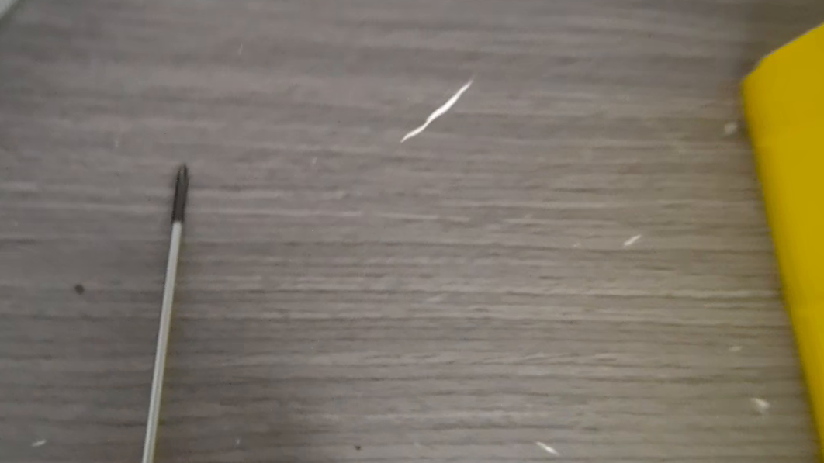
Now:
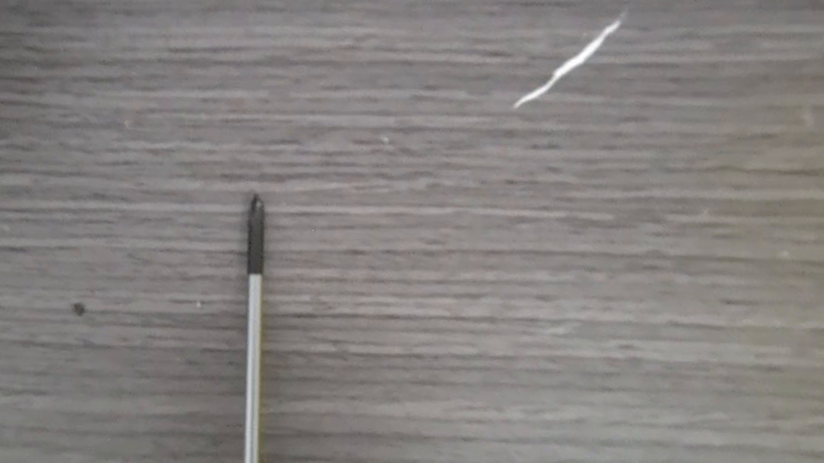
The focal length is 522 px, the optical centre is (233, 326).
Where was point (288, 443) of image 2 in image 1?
[247, 388]
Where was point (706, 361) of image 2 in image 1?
[530, 318]
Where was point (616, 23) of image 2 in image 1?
[467, 85]
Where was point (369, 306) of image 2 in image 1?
[305, 283]
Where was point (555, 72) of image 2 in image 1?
[428, 117]
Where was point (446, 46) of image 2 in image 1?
[353, 96]
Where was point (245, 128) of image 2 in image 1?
[209, 149]
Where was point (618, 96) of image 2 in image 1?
[469, 136]
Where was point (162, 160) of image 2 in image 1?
[145, 172]
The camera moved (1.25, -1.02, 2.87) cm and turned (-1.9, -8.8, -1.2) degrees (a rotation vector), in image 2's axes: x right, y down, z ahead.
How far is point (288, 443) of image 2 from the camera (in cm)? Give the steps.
Match in image 1: (247, 388)
Lens distortion: small
Without the rotation = (247, 388) rotated by (1.9, 8.8, 1.2) degrees = (327, 372)
Shift in y = 372 − 443 = -71 px
Pixels from centre = 372 − 326 = 46 px
Depth = (focal length × move down − pixels from centre × move ahead) ÷ shift = (522 × (-1.02) − 46 × 2.87) ÷ (-71) = (-532.44 − 132.02) ÷ (-71) = -664.46 ÷ (-71) = 9.4 cm
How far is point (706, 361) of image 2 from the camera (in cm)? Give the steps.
Match in image 1: (530, 318)
Lens distortion: small
Without the rotation = (530, 318) rotated by (1.9, 8.8, 1.2) degrees = (648, 307)
Shift in x = 648 − 706 = -58 px
Pixels from centre = 648 − 233 = 415 px
Depth = (focal length × move right − pixels from centre × move ahead) ÷ shift = (522 × 1.25 − 415 × 2.87) ÷ (-58) = (652.5 − 1191.05) ÷ (-58) = -538.55 ÷ (-58) = 9.3 cm
